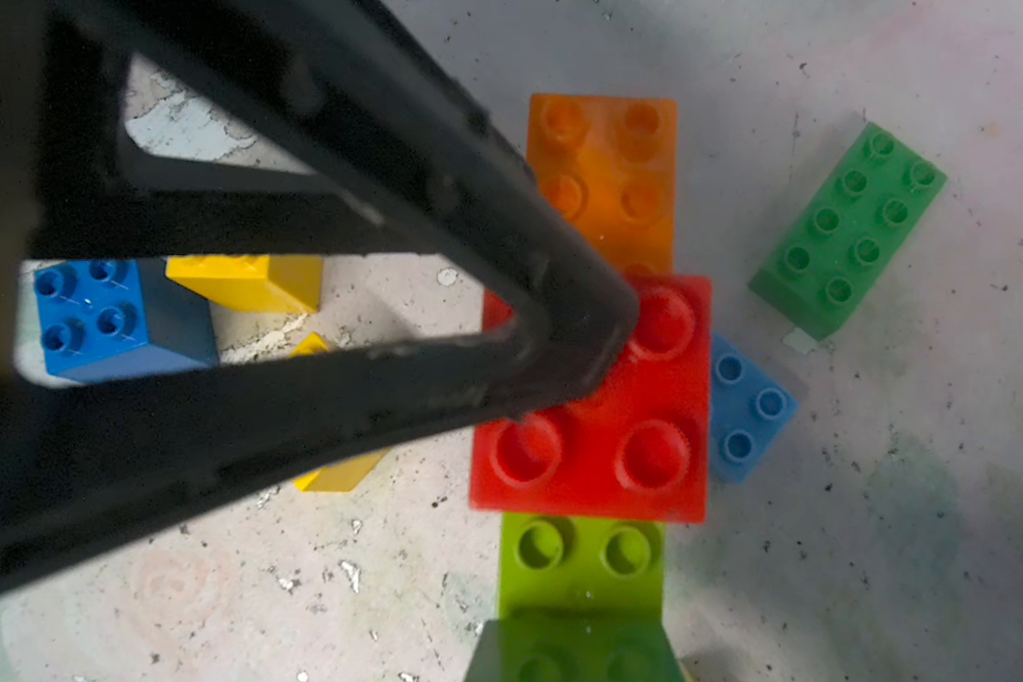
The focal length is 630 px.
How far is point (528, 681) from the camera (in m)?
0.086
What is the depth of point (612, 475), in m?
0.084
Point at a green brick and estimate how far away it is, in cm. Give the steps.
Pixel: (815, 278)
Edge pixels: (786, 316), (910, 150)
Size in the image = sqrt((910 - 786)^2 + (316 - 150)^2) = 207 px
Physical size ≈ 6.9 cm
Distance = focal length * physical size / size in the image = 630 * 6.9 / 207 = 21.0 cm
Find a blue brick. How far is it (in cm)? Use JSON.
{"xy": [123, 325], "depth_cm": 19.2}
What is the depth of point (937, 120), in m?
0.243
